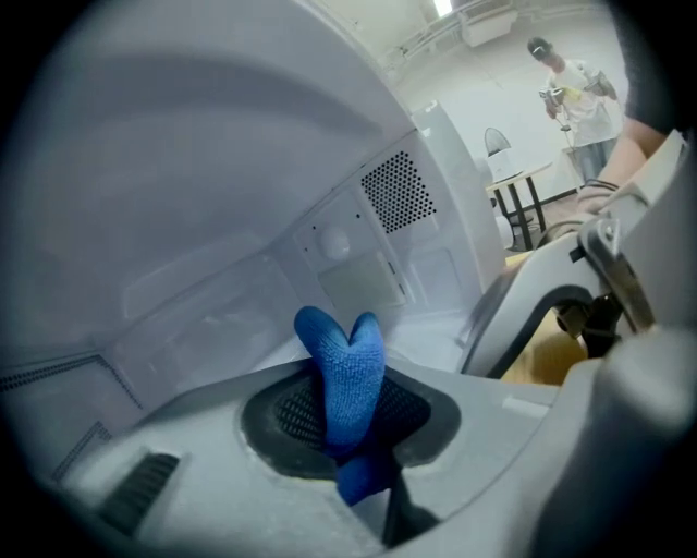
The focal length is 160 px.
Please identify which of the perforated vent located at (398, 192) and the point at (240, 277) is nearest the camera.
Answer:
the perforated vent located at (398, 192)
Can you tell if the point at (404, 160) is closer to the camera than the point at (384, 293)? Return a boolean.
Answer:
true
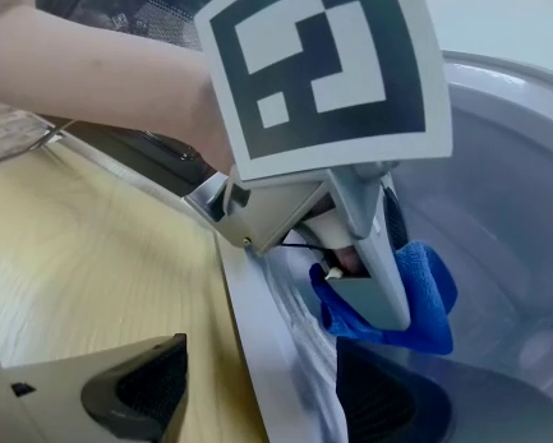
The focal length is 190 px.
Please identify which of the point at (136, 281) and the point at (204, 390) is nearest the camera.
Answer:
the point at (204, 390)
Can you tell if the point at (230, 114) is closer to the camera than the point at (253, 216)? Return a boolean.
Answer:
true
